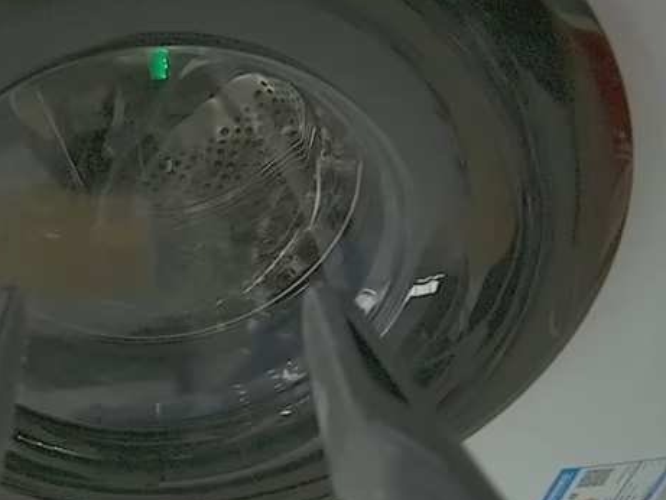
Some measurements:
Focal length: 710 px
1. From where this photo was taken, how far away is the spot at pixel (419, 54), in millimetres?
Approximately 354 millimetres.
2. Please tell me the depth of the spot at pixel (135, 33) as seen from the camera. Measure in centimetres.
Roughly 31.3 centimetres from the viewpoint.
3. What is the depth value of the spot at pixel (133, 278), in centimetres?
Estimated at 47.4 centimetres.
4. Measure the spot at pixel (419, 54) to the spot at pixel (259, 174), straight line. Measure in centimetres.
roughly 13.6 centimetres
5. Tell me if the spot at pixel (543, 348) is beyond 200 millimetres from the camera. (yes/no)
yes
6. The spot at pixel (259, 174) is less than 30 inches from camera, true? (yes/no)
yes
